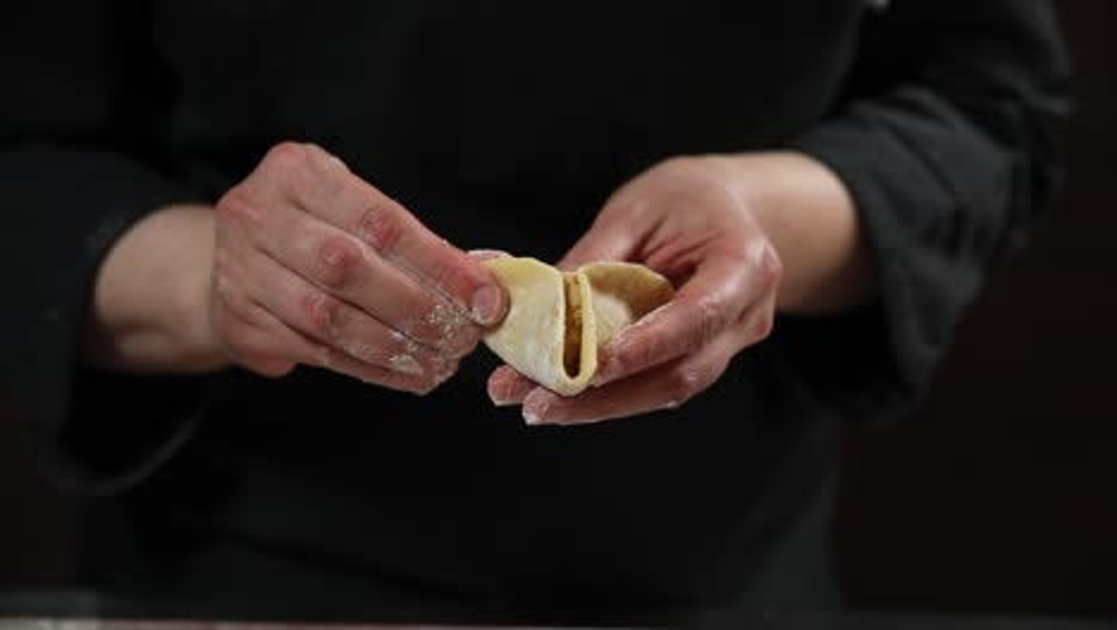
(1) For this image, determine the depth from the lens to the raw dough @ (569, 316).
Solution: around 763 mm
